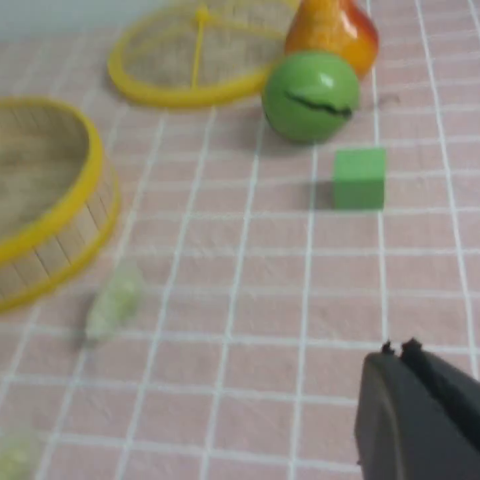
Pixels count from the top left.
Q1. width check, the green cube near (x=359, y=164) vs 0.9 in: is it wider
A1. Yes

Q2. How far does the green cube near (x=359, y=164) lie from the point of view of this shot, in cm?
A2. Approximately 44.4 cm

